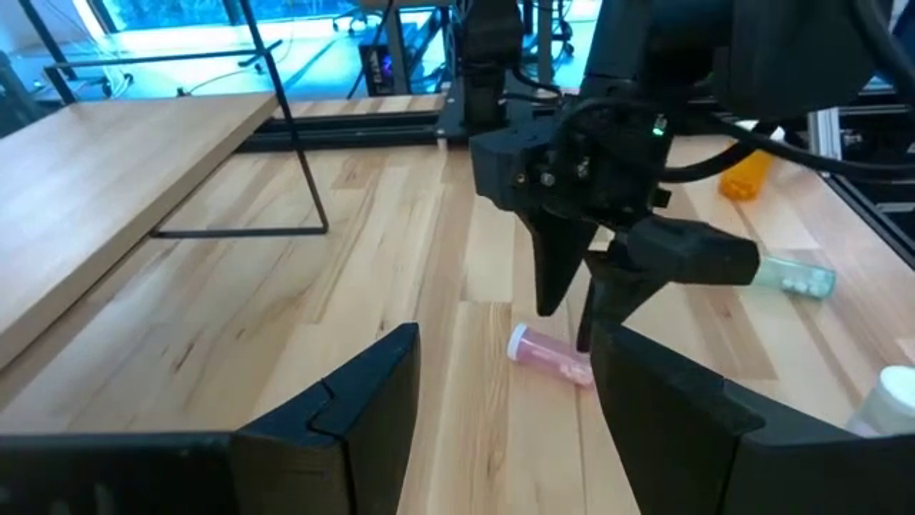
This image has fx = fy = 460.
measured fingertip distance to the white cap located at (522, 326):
220 mm.
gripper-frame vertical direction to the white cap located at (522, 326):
Down.
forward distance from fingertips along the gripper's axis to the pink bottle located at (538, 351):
184 mm.
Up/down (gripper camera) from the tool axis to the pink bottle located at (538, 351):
Down.
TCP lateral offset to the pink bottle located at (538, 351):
Right: 42 mm.
